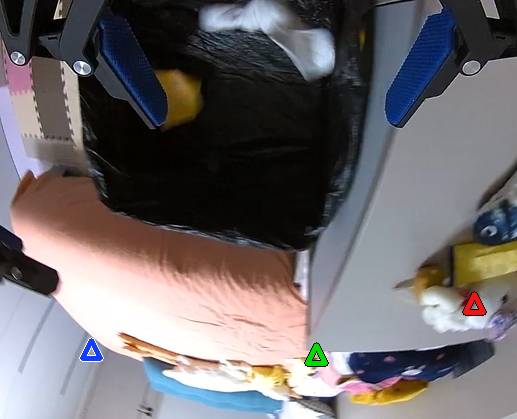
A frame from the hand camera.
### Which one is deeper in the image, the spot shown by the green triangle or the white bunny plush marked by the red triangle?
The spot shown by the green triangle

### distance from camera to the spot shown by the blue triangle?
About 232.3 centimeters

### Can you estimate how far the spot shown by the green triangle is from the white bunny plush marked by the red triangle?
About 105.8 centimeters

